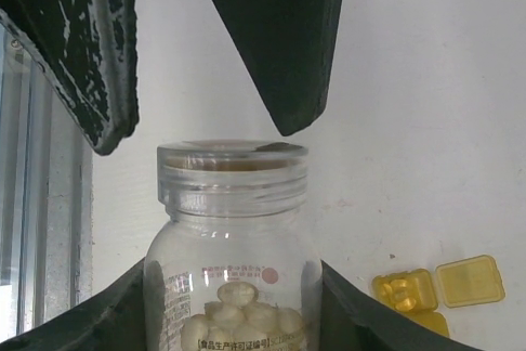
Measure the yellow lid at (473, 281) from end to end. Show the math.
Real size ≈ 3.9 cm
Edge pixels: (441, 290), (499, 275)
Size in the image = √((499 - 441)² + (290 - 275)²) = 60 px
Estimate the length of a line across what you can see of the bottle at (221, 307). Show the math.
Real size ≈ 4.7 cm
Edge pixels: (145, 307), (319, 307)
Size in the image = 319 - 145 = 174 px
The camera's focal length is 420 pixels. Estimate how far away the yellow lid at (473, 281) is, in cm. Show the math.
Distance = focal length × real size / size in the image = 420 × 3.9 / 60 = 27.3 cm
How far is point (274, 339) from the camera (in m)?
0.10
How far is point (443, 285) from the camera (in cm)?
27.9
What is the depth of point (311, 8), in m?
0.12
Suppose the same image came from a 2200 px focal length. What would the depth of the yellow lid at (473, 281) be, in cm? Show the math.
Distance = focal length × real size / size in the image = 2200 × 3.9 / 60 = 143.0 cm
